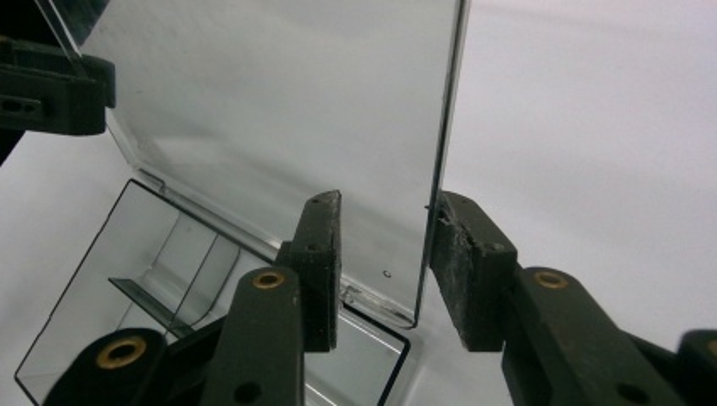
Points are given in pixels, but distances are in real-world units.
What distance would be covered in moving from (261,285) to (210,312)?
0.17 meters

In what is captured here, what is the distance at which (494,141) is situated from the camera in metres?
0.19

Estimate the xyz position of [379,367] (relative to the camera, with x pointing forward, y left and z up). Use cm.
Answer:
(17.4, -1.0, -7.9)

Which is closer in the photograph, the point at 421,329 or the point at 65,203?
the point at 421,329

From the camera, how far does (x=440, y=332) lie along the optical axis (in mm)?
171

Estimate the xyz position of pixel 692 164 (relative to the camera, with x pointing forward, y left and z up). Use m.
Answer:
(0.155, -0.143, 0.016)

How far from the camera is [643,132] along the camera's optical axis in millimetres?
166

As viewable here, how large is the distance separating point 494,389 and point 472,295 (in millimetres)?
112

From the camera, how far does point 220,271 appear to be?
0.694 feet

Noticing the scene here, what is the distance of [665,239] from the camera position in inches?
5.95

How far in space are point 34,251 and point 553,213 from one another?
372 millimetres

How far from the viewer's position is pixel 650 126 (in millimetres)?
165

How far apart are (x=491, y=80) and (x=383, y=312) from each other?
0.14 meters

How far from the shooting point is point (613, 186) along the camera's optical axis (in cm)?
16.4

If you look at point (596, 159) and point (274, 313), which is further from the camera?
point (596, 159)

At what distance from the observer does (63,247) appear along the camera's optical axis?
0.28 meters

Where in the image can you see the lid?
[288, 110]

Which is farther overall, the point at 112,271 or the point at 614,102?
the point at 112,271
